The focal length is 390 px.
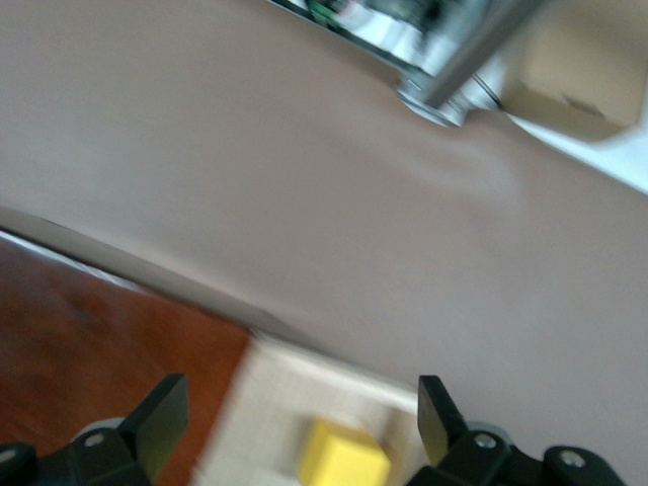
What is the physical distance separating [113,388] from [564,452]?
22.4cm

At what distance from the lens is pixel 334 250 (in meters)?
0.468

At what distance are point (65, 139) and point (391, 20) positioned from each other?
42.3 cm

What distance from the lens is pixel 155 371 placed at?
22.9cm

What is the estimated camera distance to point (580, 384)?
503mm

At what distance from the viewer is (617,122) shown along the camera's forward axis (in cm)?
47.3

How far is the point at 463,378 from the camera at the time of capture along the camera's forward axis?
481 millimetres

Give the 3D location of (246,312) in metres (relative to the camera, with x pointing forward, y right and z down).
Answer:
(0.441, -0.091, 0.073)

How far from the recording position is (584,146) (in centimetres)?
53.2

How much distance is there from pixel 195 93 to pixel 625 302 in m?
0.614

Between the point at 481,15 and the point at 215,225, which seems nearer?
the point at 481,15

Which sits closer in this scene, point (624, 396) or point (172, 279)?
point (172, 279)

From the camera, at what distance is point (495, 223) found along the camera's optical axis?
1.651 feet

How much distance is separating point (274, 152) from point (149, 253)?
0.603 feet

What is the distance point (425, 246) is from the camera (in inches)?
19.14

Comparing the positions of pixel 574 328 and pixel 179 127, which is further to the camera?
pixel 574 328

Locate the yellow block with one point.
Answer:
(343, 457)

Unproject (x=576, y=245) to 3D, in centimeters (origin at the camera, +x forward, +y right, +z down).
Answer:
(51.9, 33.2, -0.2)
